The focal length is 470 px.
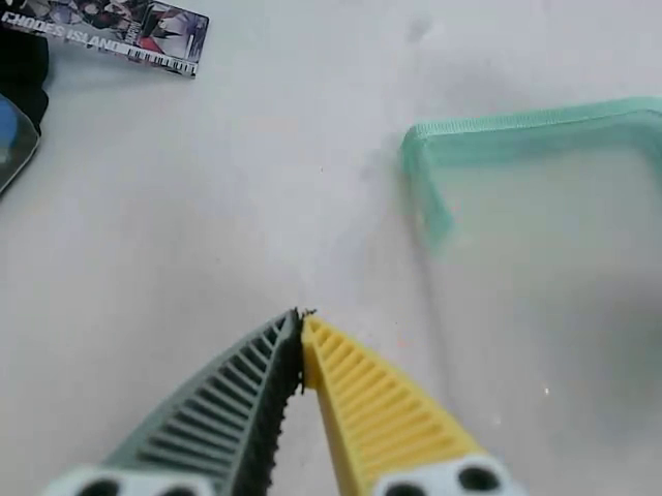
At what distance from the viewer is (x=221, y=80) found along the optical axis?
0.898ft

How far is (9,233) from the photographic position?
0.243 meters

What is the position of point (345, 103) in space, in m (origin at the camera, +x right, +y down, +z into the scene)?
(0.008, -0.079, 0.253)

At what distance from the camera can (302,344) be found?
0.123 m

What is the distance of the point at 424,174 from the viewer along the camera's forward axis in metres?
0.224

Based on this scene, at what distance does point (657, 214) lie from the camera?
0.199m

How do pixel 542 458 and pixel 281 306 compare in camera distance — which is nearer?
pixel 542 458

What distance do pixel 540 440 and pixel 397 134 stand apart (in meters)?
0.151

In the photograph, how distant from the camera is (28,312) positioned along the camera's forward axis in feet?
0.720

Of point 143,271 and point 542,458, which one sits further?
point 143,271

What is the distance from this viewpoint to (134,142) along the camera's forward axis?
10.25 inches

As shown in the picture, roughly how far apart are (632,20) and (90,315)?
31.6cm

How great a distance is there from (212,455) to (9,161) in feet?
0.798

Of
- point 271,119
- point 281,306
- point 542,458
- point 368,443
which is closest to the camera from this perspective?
point 368,443

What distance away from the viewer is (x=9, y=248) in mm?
238

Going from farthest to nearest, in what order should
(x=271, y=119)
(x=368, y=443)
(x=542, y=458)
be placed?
(x=271, y=119) > (x=542, y=458) > (x=368, y=443)

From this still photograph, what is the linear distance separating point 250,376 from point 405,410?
35mm

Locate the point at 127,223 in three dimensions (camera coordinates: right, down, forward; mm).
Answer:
(-102, -13, 235)

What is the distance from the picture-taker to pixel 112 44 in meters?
0.265

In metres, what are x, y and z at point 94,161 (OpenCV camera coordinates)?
(-0.130, -0.049, 0.257)

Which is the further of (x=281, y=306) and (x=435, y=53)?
(x=435, y=53)

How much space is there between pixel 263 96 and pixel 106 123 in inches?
3.65

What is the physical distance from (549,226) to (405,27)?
148 mm
